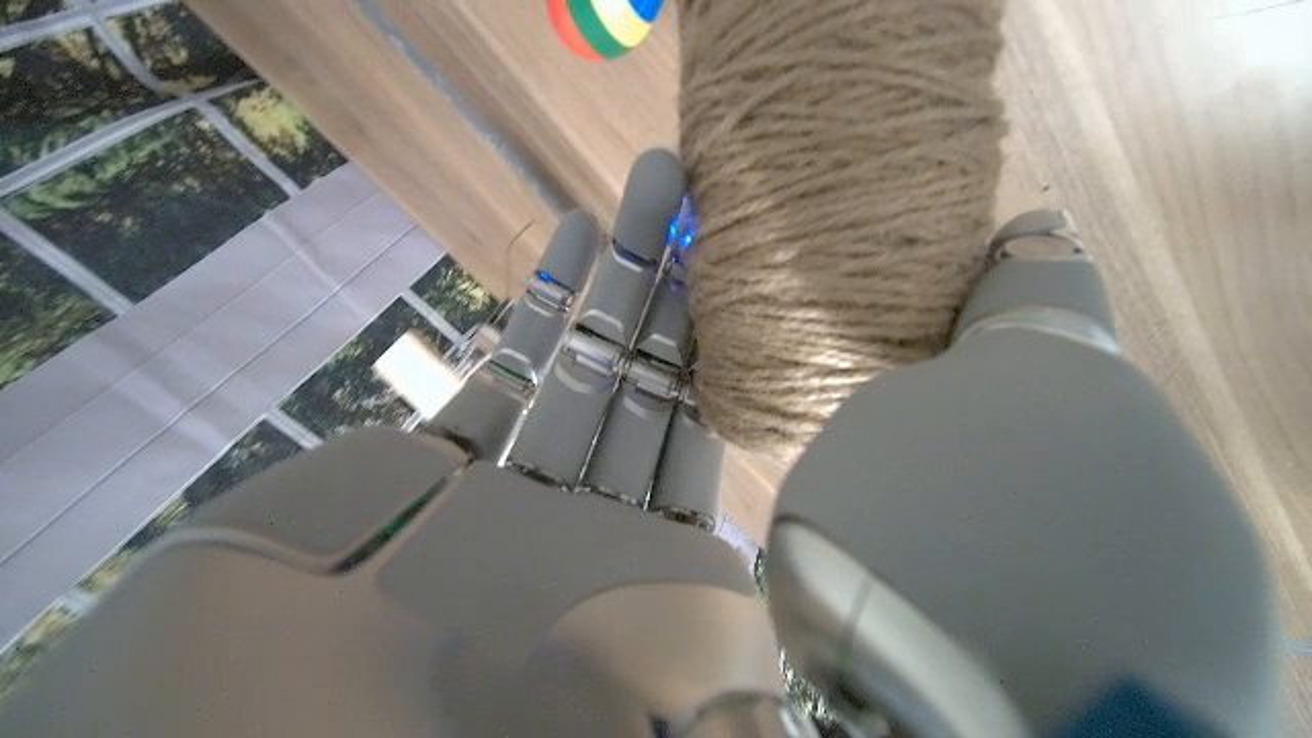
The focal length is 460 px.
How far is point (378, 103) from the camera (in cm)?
48.9
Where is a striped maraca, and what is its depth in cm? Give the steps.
Position in the image: (603, 27)
Edge pixels: (556, 29), (648, 29)
Apparent size = 648 − 556 = 92 px
True size ≈ 5.6 cm
Depth = focal length × true size / apparent size = 460 × 5.6 / 92 = 28.0 cm
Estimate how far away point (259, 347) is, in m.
0.517
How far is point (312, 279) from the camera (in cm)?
55.6
